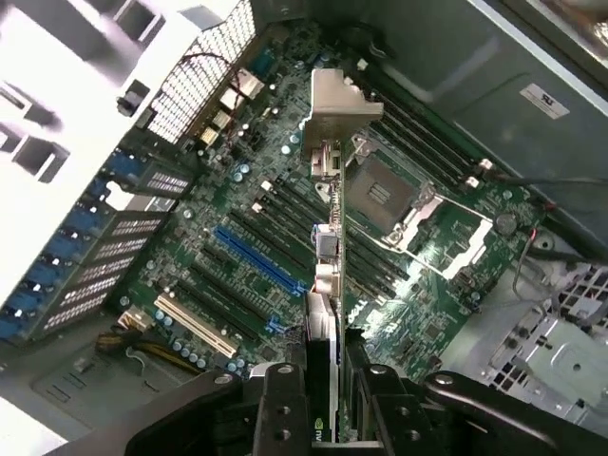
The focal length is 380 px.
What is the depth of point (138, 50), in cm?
34.8
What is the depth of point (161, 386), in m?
0.30
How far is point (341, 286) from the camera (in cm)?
14.7
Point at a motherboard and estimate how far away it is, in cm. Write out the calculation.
Location: (222, 279)
Opposite edges: (190, 147), (453, 338)
Apparent span = √((453 − 190)² + (338 − 147)²) = 325 px
True span ≈ 30.2 cm
Distance = focal length × true span / apparent span = 380 × 30.2 / 325 = 35.3 cm
